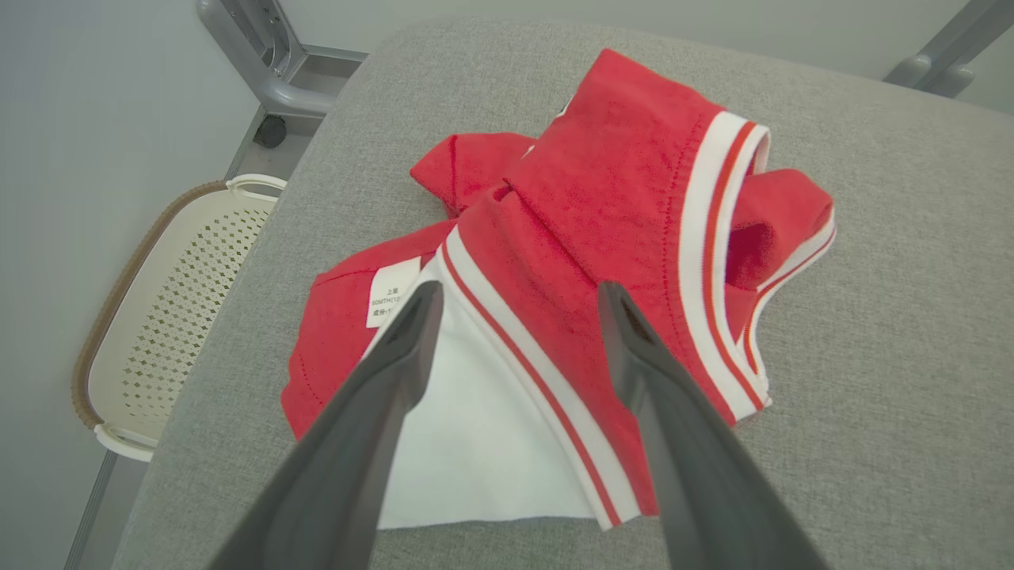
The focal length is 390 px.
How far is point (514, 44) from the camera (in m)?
0.284
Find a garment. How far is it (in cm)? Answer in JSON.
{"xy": [601, 222], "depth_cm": 13.4}
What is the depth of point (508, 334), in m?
0.144
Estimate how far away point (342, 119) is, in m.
0.268
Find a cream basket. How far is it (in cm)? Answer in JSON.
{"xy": [158, 317], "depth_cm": 44.8}
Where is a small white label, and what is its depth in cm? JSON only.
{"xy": [394, 291], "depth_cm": 17.6}
